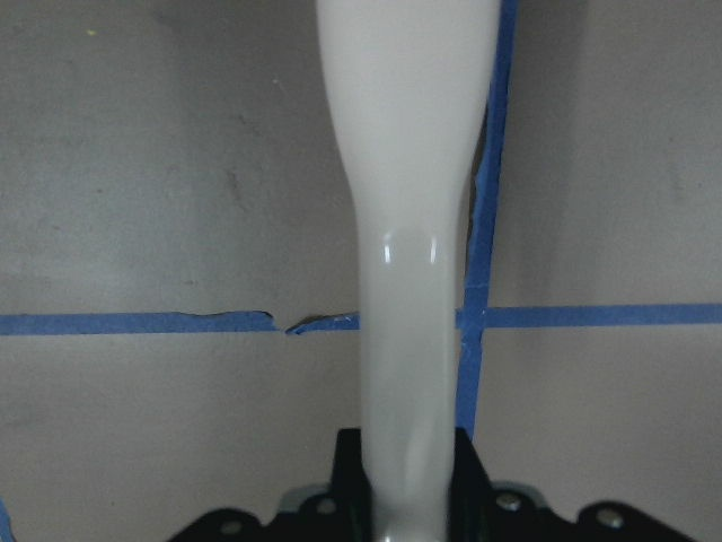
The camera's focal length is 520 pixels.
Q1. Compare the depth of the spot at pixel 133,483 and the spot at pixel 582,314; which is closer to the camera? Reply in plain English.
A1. Of the spot at pixel 133,483 and the spot at pixel 582,314, the camera is closer to the spot at pixel 582,314.

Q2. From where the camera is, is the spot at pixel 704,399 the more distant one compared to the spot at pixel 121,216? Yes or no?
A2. Yes

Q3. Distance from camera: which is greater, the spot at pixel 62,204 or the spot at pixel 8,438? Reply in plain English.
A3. When the spot at pixel 62,204 and the spot at pixel 8,438 are compared by camera distance, the farther is the spot at pixel 8,438.

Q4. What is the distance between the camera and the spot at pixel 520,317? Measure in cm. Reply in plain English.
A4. From where the picture was taken, the spot at pixel 520,317 is about 21.9 centimeters away.

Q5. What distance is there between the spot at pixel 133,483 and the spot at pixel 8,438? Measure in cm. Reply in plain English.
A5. The distance separating the spot at pixel 133,483 and the spot at pixel 8,438 is roughly 6.2 centimeters.

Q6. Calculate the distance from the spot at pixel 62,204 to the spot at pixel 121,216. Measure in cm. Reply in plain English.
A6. Going straight from the spot at pixel 62,204 to the spot at pixel 121,216 covers 2.2 centimeters.

